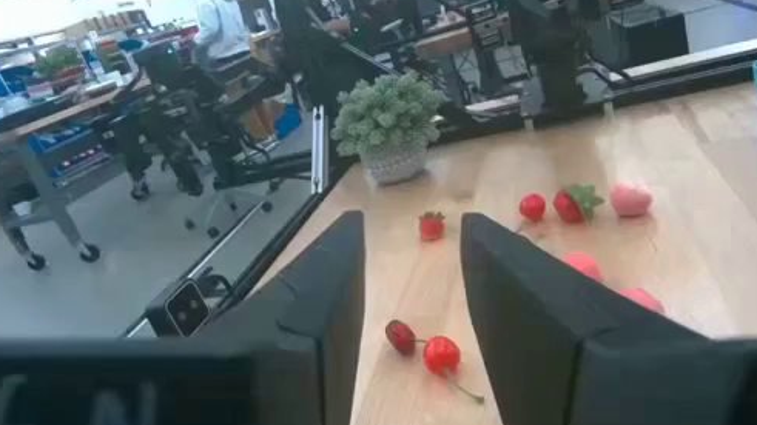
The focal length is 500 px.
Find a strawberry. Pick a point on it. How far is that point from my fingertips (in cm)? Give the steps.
Where the fingertips would meet: at (419, 243), depth ≈ 10.9 cm
Strawberry: at (577, 202), depth ≈ 45.1 cm
Ahead = object depth - fingertip depth = 45.1 - 10.9 = 34.2 cm
Right of the fingertips ≈ 17.6 cm
Down from the fingertips ≈ 2.2 cm
Distance = √(ahead² + right² + down²) = √(34.2² + 17.6² + 2.2²) = 38.5 cm
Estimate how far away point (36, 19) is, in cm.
408.1
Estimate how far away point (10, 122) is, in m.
2.829
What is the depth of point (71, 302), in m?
2.425
